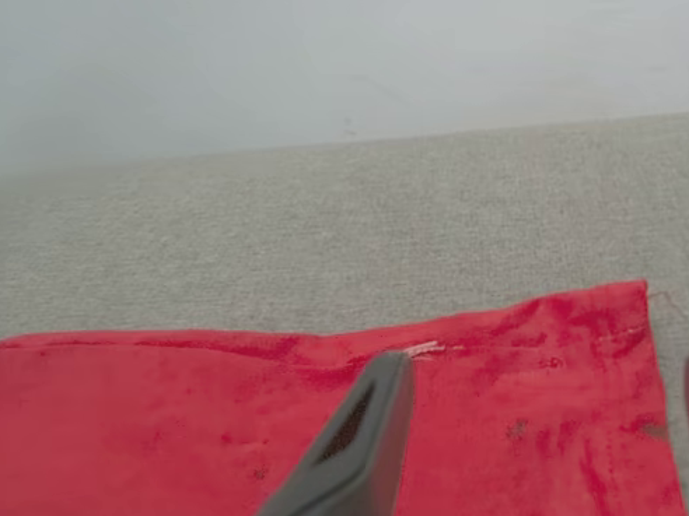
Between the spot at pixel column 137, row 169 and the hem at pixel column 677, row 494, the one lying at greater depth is the spot at pixel column 137, row 169.
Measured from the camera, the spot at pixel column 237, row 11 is 56.1 centimeters away.
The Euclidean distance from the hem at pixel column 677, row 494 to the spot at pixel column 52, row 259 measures 28.9 centimeters.
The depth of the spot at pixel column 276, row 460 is 20.4 centimeters.
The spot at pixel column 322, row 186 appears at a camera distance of 36.4 centimeters.
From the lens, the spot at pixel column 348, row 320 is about 25.7 centimeters away.
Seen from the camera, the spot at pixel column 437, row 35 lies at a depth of 53.4 centimeters.
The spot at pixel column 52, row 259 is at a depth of 34.9 centimeters.
